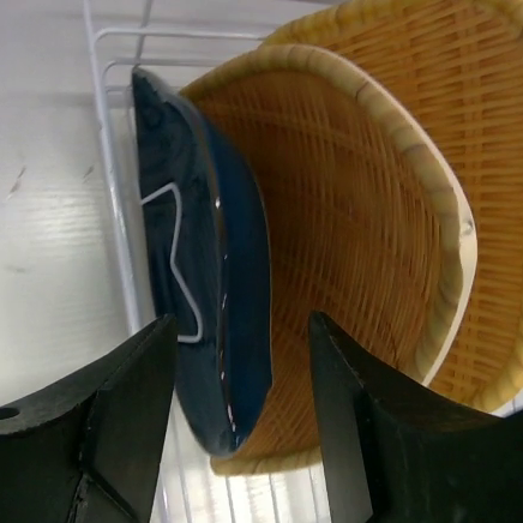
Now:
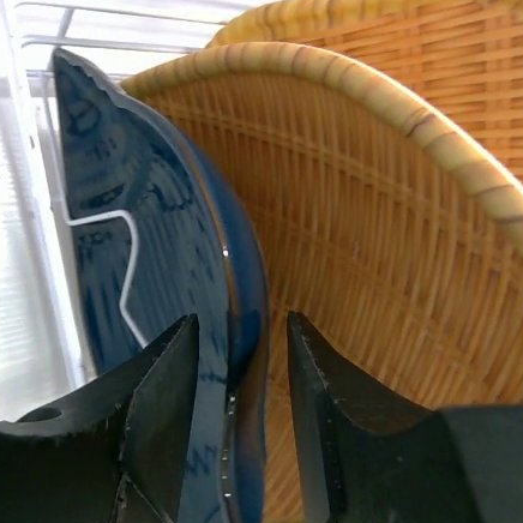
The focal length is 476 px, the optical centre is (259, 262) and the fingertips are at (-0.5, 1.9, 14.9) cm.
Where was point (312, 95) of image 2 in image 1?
[306, 84]
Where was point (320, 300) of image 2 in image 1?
[330, 258]
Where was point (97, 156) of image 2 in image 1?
[161, 147]
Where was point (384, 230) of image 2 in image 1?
[364, 189]
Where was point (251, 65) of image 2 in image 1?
[264, 65]
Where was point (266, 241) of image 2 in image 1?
[292, 213]
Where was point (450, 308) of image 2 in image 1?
[404, 243]
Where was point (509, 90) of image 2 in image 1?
[478, 69]
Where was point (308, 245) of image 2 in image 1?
[320, 212]
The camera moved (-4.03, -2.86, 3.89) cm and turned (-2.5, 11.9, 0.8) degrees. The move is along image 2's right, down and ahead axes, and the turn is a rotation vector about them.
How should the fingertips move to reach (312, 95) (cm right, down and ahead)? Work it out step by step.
In image 1: (306, 84)
Lens distortion: small
Corrected for the turn = (306, 84) rotated by (2.5, -11.9, -0.8) degrees = (204, 60)
Disparity in x = 204 - 312 = -108 px
Pixels from centre = 204 - 259 = -55 px
Depth = (focal length * move right - pixels from centre * move ahead) / disparity = (476 * (-4.03) - (-55) * 3.89) / (-108) = (-1918.28 - (-213.95)) / (-108) = -1704.33 / (-108) = 15.8 cm
Right of the camera = (x - centre x) * depth / focal length = (312 - 259) * 15.8 / 476 = 1.8 cm
Down from the camera = (y - centre y) * depth / focal length = (95 - 262) * 15.8 / 476 = -5.5 cm
Offset = (right, down, depth) - fingertips = (1.8, -5.5, 15.8) - (-0.5, 1.9, 14.9) = (2.3, -7.4, 0.9) cm
Is that point where the fingertips would close? no
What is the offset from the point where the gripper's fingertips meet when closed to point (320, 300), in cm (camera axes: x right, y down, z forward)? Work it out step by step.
In image 1: (330, 258)
Lens distortion: small
Corrected for the turn = (330, 258) rotated by (2.5, -11.9, -0.8) degrees = (230, 237)
Disparity in x = 230 - 320 = -90 px
Pixels from centre = 230 - 259 = -29 px
Depth = (focal length * move right - pixels from centre * move ahead) / disparity = (476 * (-4.03) - (-29) * 3.89) / (-90) = (-1918.28 - (-112.81)) / (-90) = -1805.47 / (-90) = 20.1 cm
Right of the camera = (x - centre x) * depth / focal length = (320 - 259) * 20.1 / 476 = 2.6 cm
Down from the camera = (y - centre y) * depth / focal length = (300 - 262) * 20.1 / 476 = 1.6 cm
Offset = (right, down, depth) - fingertips = (2.6, 1.6, 20.1) - (-0.5, 1.9, 14.9) = (3.1, -0.3, 5.2) cm
Is that point where the fingertips would close? no
